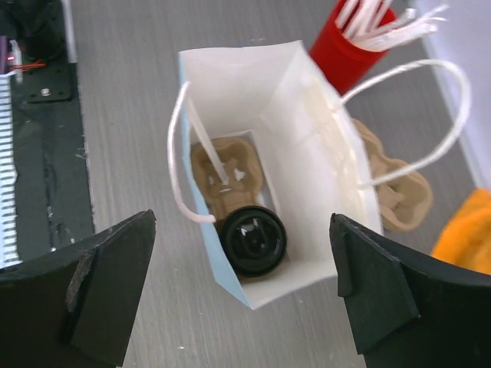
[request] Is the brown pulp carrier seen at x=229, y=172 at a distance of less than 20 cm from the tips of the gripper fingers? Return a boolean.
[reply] false
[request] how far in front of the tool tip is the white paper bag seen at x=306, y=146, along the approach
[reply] Still 17.1 cm.
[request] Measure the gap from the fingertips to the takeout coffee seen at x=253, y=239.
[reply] roughly 22.1 cm
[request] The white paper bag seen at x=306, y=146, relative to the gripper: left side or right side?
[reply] right
